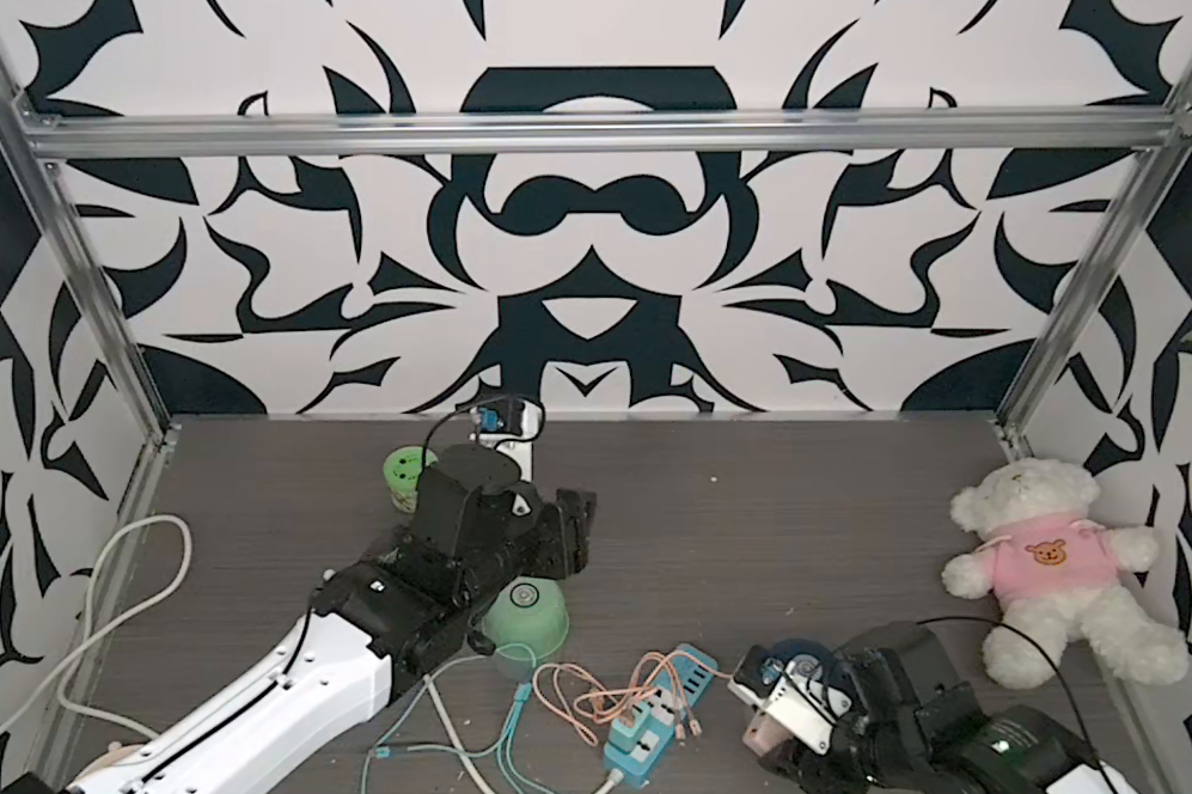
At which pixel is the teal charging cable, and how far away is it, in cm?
(478, 702), 94.7 cm
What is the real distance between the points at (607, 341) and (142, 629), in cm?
65.8
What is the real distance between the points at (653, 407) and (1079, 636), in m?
0.583
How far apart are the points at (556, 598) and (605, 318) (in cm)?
40.8
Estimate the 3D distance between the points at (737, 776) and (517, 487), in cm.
46.9
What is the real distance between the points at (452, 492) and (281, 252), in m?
0.626
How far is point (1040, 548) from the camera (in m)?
0.992
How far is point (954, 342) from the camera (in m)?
1.187
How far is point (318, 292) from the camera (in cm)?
111.7
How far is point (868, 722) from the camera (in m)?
0.687
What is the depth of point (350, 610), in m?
0.573
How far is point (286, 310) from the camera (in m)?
1.133
